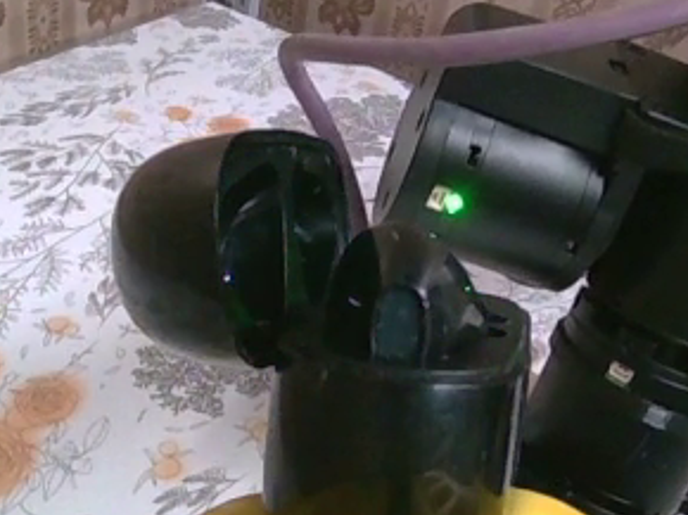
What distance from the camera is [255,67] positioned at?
29.27 inches

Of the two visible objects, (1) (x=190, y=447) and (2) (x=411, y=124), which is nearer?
(2) (x=411, y=124)

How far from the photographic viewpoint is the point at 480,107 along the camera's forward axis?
241 millimetres

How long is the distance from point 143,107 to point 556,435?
0.46 meters

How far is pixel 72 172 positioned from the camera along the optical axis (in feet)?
1.90

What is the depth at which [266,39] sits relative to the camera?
79.2cm

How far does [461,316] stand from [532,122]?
17.5 centimetres

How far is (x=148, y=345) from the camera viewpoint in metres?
0.47

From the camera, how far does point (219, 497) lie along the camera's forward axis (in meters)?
0.40

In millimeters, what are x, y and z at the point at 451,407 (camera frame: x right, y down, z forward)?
(8, 11, 68)

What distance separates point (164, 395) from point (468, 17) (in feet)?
0.85

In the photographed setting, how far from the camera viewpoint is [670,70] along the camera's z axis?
264 millimetres

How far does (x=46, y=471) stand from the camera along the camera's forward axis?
1.298ft

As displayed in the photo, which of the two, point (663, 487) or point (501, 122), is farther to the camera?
point (663, 487)

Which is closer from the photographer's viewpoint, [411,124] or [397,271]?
[397,271]

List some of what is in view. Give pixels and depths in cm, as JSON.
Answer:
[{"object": "charging case", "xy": [385, 449], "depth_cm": 6.8}]

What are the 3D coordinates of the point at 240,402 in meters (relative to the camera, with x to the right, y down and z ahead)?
(-0.049, 0.068, 0.444)

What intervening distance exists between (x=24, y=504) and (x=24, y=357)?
0.285 ft
